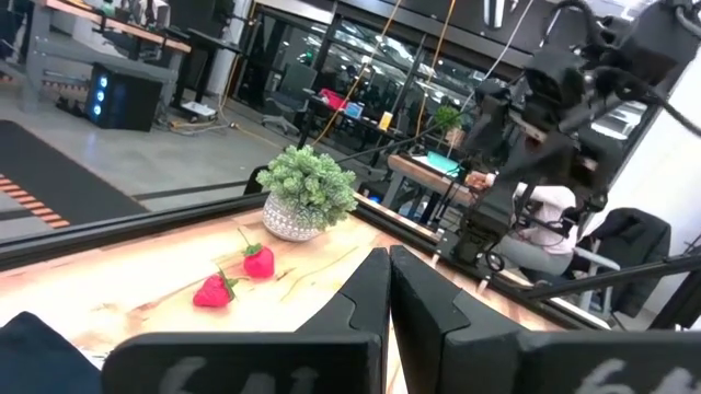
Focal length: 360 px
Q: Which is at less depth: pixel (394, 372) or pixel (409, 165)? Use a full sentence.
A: Of pixel (394, 372) and pixel (409, 165), the one in front from the camera's view is pixel (394, 372).
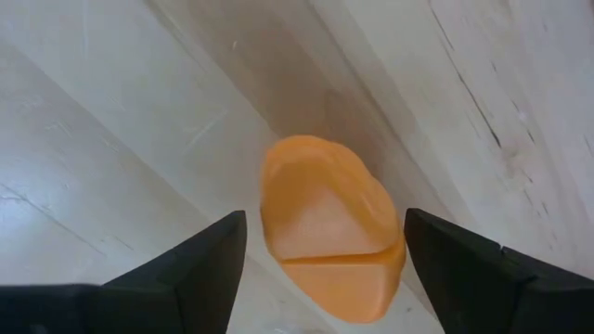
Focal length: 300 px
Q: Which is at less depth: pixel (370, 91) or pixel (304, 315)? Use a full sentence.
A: Of pixel (370, 91) and pixel (304, 315), the one in front from the camera's view is pixel (370, 91).
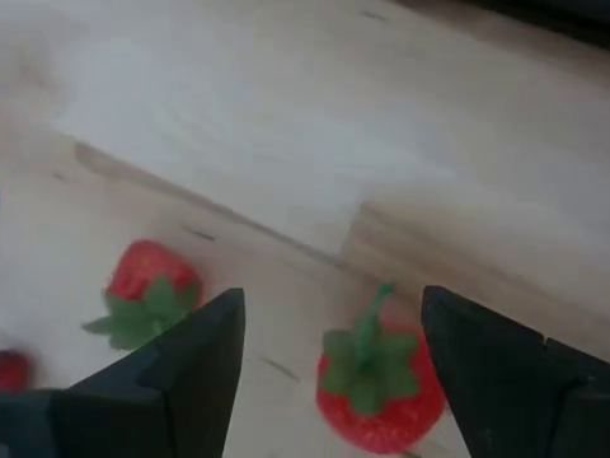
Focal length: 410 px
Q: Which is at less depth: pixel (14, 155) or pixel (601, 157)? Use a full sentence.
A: Of pixel (14, 155) and pixel (601, 157), the one in front from the camera's view is pixel (601, 157).
